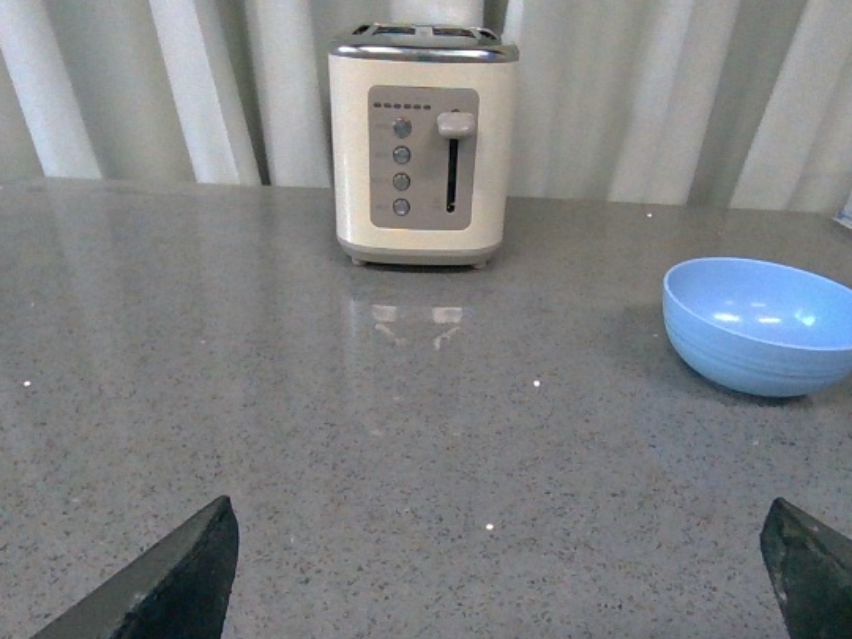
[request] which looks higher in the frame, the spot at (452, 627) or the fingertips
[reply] The fingertips are higher in the frame.
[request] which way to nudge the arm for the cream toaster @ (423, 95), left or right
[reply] That's left.
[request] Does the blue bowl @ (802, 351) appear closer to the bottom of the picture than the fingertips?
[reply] No.
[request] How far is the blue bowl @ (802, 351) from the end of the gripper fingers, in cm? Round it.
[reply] It measures 32 cm.
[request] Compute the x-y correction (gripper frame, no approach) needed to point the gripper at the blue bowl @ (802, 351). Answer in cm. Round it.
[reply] It's 20 cm to the right and 9 cm down.
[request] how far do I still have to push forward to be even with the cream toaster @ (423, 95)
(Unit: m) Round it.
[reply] 0.44 m more.
